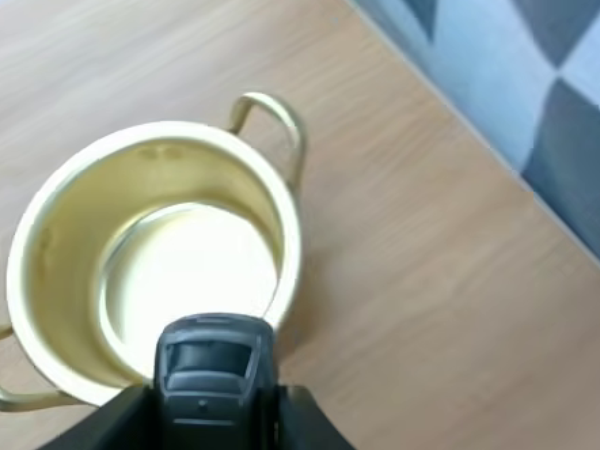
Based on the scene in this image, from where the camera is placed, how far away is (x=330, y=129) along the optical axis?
15.18 inches

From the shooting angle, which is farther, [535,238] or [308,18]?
[308,18]

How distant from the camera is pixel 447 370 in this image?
1.012ft

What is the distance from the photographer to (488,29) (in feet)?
1.17

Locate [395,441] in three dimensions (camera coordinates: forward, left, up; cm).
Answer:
(29.5, -5.5, -12.4)

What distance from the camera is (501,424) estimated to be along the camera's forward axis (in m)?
0.29

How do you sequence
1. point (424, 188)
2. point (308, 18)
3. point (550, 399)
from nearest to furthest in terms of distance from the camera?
1. point (550, 399)
2. point (424, 188)
3. point (308, 18)

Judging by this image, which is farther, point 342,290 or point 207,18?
point 207,18

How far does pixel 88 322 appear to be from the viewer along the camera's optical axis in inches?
12.99

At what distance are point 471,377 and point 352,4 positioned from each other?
29.7 cm

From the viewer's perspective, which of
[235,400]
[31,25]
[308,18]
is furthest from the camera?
[31,25]

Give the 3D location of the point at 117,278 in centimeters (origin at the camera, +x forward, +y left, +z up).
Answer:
(34.8, 12.3, -3.6)

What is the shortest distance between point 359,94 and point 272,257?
0.14 metres

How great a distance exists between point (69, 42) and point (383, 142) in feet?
0.94

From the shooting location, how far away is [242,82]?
413mm

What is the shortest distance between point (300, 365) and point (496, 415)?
0.12 metres

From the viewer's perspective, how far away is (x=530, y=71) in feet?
1.05

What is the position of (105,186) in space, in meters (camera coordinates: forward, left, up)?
(0.329, 0.123, 0.024)

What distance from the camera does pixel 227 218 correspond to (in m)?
0.36

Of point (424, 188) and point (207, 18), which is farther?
point (207, 18)

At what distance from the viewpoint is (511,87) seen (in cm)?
34.9

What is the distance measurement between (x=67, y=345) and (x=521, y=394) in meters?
0.26

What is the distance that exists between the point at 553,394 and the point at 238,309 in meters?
0.19
